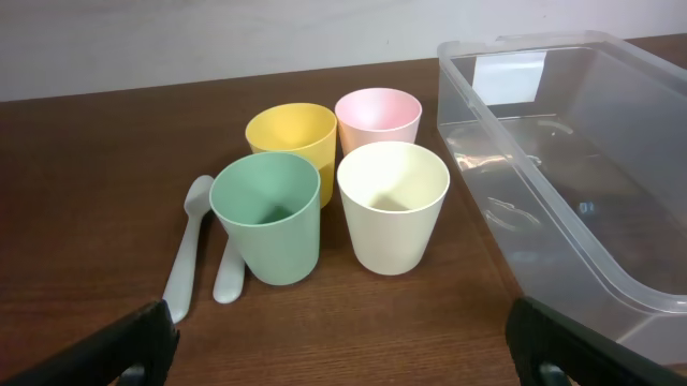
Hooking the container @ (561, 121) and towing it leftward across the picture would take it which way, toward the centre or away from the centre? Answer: toward the centre
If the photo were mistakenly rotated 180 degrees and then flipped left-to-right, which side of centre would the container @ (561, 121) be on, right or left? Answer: right
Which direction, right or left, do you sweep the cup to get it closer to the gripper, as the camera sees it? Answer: right
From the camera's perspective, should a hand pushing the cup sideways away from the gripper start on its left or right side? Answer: right
